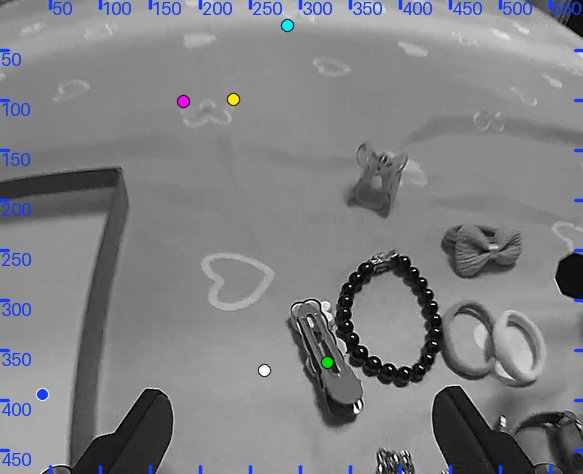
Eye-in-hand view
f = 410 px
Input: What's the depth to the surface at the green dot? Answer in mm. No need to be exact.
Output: 169
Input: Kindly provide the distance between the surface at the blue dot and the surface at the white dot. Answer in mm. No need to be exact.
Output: 106
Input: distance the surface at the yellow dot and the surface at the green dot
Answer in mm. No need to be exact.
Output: 230
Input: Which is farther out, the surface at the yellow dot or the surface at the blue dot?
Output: surface at the yellow dot
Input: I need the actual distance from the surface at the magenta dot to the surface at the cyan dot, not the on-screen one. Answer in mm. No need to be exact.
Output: 208
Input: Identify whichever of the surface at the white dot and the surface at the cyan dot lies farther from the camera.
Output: surface at the cyan dot
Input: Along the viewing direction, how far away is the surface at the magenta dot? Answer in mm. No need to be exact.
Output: 309
